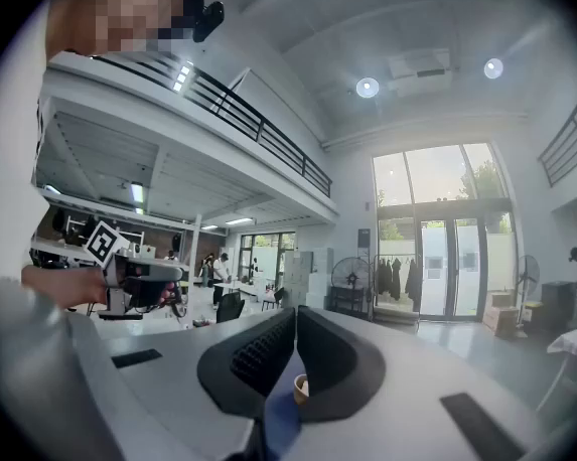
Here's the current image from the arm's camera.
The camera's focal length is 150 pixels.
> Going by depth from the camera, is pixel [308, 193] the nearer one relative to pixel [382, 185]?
Yes
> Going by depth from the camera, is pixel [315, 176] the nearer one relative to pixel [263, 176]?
No
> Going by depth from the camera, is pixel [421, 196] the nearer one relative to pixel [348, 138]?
Yes
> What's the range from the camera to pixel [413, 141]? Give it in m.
Approx. 5.39 metres
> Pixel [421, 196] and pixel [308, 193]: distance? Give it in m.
Approx. 5.15 metres
